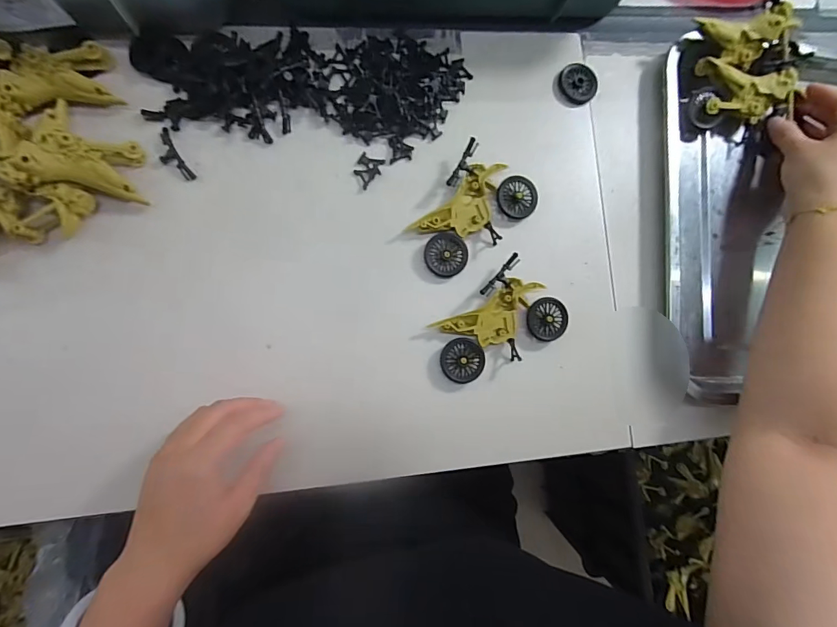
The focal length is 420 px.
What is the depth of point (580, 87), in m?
0.393
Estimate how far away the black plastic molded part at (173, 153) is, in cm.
34.0
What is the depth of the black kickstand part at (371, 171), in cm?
36.3
